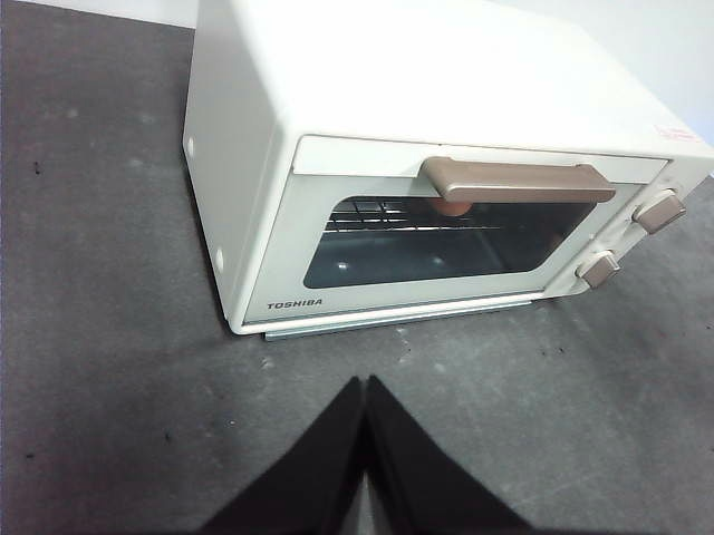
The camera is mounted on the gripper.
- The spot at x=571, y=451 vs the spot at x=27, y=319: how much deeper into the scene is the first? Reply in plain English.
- About 0.081 metres.
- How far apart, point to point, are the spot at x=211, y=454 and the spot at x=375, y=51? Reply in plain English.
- About 0.268 metres, straight-line.
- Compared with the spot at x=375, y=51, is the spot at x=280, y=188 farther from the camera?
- no
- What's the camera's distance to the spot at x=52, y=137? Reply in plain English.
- Close to 0.452 metres.
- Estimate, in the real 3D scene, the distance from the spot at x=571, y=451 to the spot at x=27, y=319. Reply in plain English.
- Somewhere around 0.419 metres.
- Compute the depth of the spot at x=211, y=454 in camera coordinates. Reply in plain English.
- 0.322 metres.
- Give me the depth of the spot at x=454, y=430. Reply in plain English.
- Estimated at 0.394 metres.
